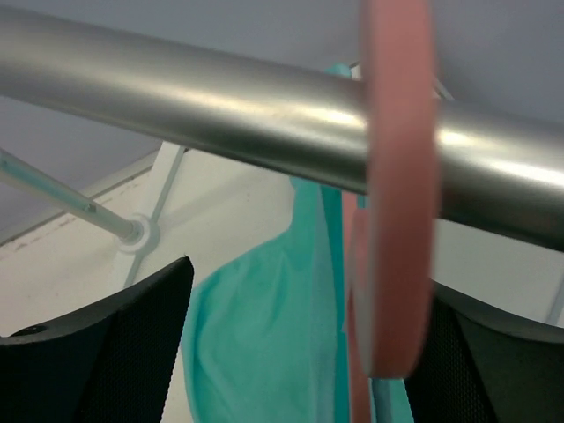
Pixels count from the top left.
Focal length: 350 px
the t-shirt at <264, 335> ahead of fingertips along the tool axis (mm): 88
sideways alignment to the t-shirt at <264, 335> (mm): left 30
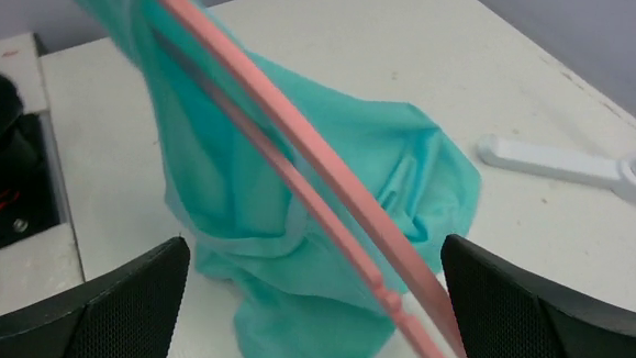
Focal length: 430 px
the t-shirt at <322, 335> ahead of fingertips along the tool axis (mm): 68
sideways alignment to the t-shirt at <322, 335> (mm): right 4
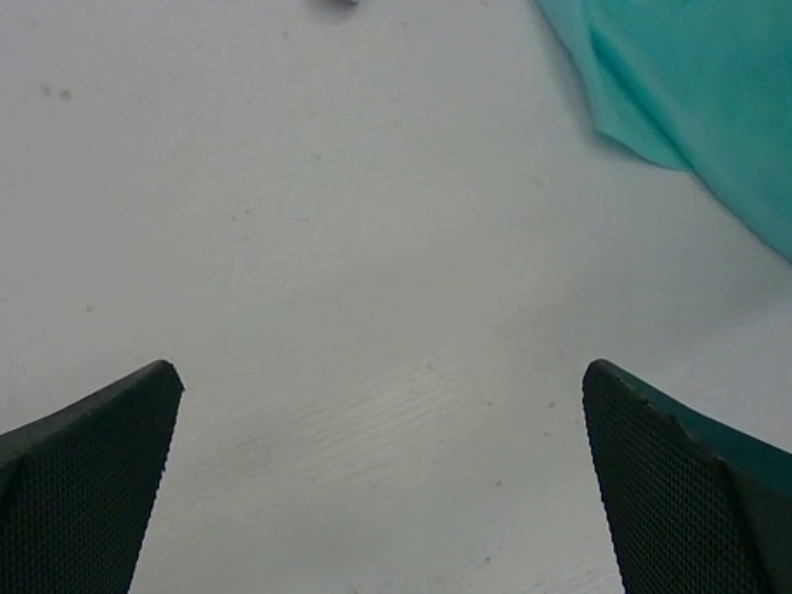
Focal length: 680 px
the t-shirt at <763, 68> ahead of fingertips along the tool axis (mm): 333
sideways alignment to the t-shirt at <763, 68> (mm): right 248
